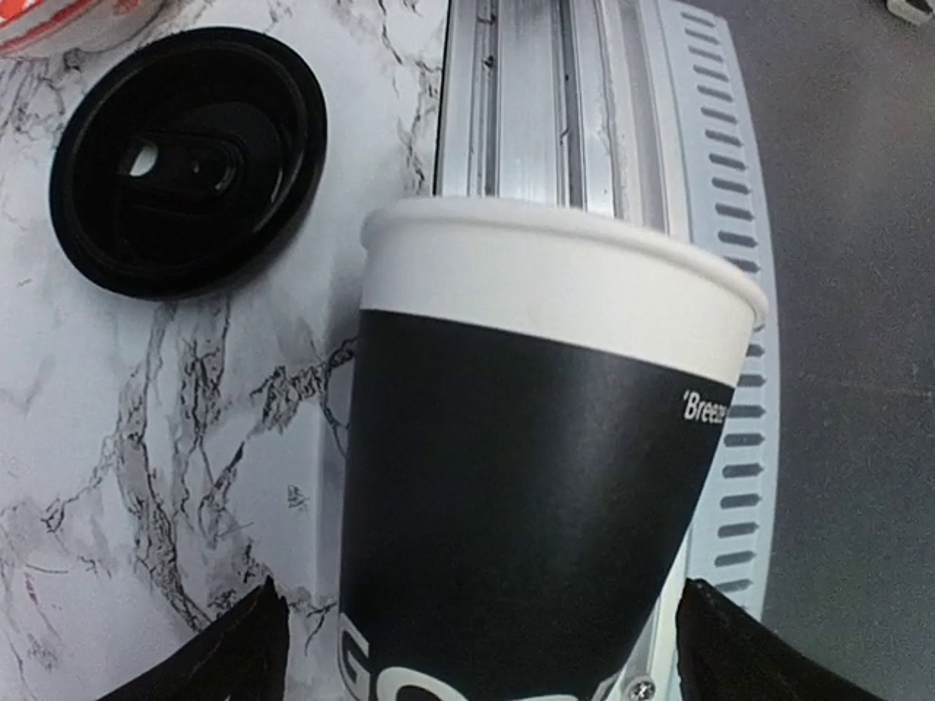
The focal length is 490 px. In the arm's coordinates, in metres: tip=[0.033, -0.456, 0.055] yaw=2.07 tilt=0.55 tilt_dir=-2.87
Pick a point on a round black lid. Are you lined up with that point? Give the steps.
Round black lid: at (187, 161)
Going straight down, the gripper lands at: (481, 617)
Gap right in the picture ≈ -0.087 m
Gap up in the picture ≈ 0.120 m
Picture right, in the arm's axes = (cos(yaw), sin(yaw)) = (cos(2.07), sin(2.07)) = (-0.479, 0.878)
Picture up, in the arm's axes = (-sin(yaw), cos(yaw)) = (-0.878, -0.479)
Move = gap right × picture right + gap up × picture up = -0.087 × (-0.479, 0.878) + 0.120 × (-0.878, -0.479) = (-0.064, -0.134) m
New position = tip + move = (0.033, -0.456) + (-0.064, -0.134) = (-0.031, -0.590) m
Distance to move = √((-0.064)² + (-0.134)²) = 0.148 m
Lined up (within 0.02 m)? 0.148 ≥ 0.02, so no
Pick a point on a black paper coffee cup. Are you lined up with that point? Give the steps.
Black paper coffee cup: at (541, 482)
Going straight down, the gripper lands at: (481, 617)
Gap right in the picture ≈ 0.004 m
Gap up in the picture ≈ 0.033 m
Picture right, in the arm's axes = (cos(yaw), sin(yaw)) = (cos(2.07), sin(2.07)) = (-0.479, 0.878)
Picture up, in the arm's axes = (-sin(yaw), cos(yaw)) = (-0.878, -0.479)
Move = gap right × picture right + gap up × picture up = 0.004 × (-0.479, 0.878) + 0.033 × (-0.878, -0.479) = (-0.031, -0.012) m
New position = tip + move = (0.033, -0.456) + (-0.031, -0.012) = (0.002, -0.468) m
Distance to move = √((-0.031)² + (-0.012)²) = 0.033 m
Lined up (within 0.02 m)? 0.033 ≥ 0.02, so no
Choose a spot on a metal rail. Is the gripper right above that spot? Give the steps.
Metal rail: at (555, 88)
Going straight down, the gripper lands at: (481, 617)
Gap right in the picture ≈ 0.035 m
Gap up in the picture ≈ 0.156 m
Picture right, in the arm's axes = (cos(yaw), sin(yaw)) = (cos(2.07), sin(2.07)) = (-0.479, 0.878)
Picture up, in the arm's axes = (-sin(yaw), cos(yaw)) = (-0.878, -0.479)
Move = gap right × picture right + gap up × picture up = 0.035 × (-0.479, 0.878) + 0.156 × (-0.878, -0.479) = (-0.154, -0.044) m
New position = tip + move = (0.033, -0.456) + (-0.154, -0.044) = (-0.121, -0.500) m
Distance to move = √((-0.154)² + (-0.044)²) = 0.160 m
Lined up (within 0.02 m)? 0.160 ≥ 0.02, so no
